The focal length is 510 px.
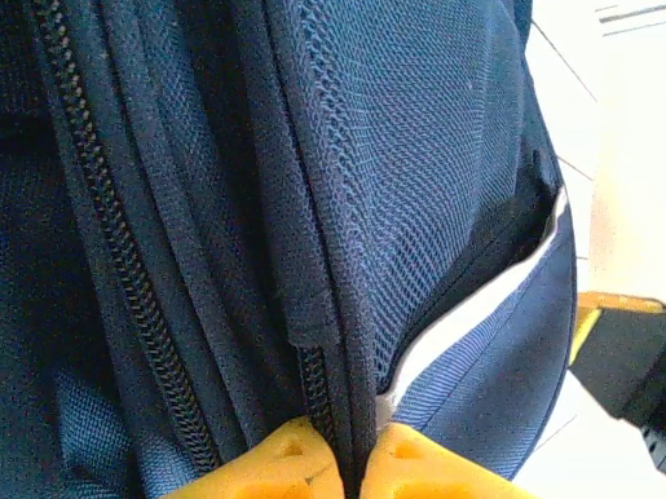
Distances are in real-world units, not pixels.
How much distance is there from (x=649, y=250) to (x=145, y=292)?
2.379 feet

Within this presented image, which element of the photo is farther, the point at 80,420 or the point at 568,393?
the point at 568,393

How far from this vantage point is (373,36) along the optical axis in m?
0.100

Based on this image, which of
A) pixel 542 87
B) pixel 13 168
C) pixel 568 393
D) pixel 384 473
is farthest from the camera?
pixel 568 393

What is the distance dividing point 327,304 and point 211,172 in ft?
0.100

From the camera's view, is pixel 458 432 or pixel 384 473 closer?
pixel 384 473

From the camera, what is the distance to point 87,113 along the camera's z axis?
0.266 feet

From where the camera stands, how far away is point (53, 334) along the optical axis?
0.109 m

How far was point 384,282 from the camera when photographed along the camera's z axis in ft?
0.347

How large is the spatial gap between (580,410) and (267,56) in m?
0.702

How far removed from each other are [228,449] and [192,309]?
0.029 m

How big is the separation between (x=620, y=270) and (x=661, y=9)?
335mm

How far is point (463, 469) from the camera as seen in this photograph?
0.073 m

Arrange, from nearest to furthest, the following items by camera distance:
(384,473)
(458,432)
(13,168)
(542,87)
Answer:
(384,473) < (13,168) < (458,432) < (542,87)

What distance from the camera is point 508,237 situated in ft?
0.564

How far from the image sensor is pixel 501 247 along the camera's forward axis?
0.164m

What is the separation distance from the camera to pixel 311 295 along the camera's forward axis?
84 mm

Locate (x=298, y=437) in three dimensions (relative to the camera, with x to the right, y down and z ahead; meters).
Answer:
(-0.006, 0.031, 0.083)

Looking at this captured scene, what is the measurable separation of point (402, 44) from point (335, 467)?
85 millimetres

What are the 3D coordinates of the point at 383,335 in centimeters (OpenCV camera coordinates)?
(1.0, 1.7, 10.3)

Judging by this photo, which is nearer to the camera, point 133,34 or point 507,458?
point 133,34

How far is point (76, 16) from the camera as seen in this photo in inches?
3.01

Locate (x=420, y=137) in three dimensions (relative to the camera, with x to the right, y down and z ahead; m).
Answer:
(0.020, -0.025, 0.116)
